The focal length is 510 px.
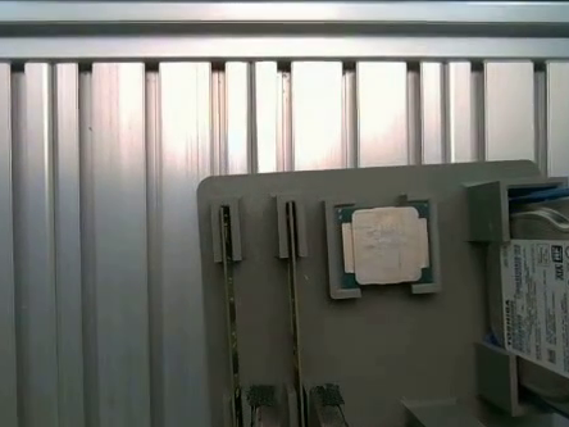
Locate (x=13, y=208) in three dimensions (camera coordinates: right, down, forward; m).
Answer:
(-0.162, -0.003, 0.293)

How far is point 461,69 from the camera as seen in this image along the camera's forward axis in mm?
321

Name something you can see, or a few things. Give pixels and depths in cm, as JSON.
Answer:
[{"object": "grey holder", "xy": [391, 348], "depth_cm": 29.8}, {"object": "square silver processor", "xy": [385, 246], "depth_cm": 28.8}, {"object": "ram", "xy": [295, 298], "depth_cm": 28.5}]

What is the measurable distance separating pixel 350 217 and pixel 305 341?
0.253 feet

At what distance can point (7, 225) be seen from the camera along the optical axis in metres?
0.29

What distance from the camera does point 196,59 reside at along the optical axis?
309mm

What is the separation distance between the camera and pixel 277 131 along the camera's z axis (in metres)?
0.31

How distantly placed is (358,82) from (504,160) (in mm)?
101

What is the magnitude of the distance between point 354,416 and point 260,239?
0.389ft

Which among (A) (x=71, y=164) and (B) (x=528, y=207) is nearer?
(B) (x=528, y=207)

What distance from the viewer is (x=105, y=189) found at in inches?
11.77

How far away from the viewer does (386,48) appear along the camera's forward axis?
1.040ft

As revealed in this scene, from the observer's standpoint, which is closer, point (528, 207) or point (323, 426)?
point (323, 426)

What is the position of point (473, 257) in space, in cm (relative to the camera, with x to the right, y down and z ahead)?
(11.3, 2.6, 30.6)

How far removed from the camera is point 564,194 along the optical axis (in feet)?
0.79

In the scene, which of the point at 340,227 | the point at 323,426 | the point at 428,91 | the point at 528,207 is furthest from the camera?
the point at 428,91

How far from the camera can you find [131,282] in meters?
0.30
